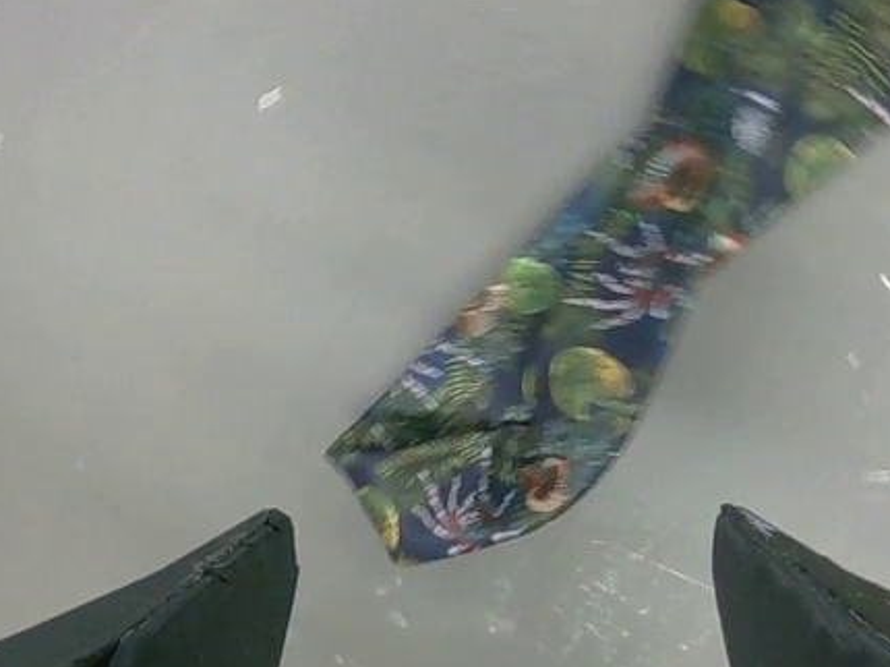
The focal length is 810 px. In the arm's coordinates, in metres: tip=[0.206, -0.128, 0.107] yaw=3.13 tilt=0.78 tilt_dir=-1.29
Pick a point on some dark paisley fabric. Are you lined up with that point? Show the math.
Dark paisley fabric: at (826, 34)
Where the gripper would land if lowered vertically: (580, 460)
Offset right in the image ≈ 0.060 m
Offset up in the image ≈ 0.109 m
Image right, in the arm's axes = (cos(yaw), sin(yaw)) = (cos(3.13), sin(3.13)) = (-1.000, 0.012)
Image up, in the arm's axes = (-sin(yaw), cos(yaw)) = (-0.012, -1.000)
Move = offset right · image right + offset up · image up = 0.060 · (-1.000, 0.012) + 0.109 · (-0.012, -1.000) = (-0.061, -0.108) m
Target = tip + move = (0.206, -0.128) + (-0.061, -0.108) = (0.145, -0.236) m
Distance to move = √((-0.061)² + (-0.108)²) = 0.124 m
Lined up (within 0.02 m)? 0.124 ≥ 0.02, so no
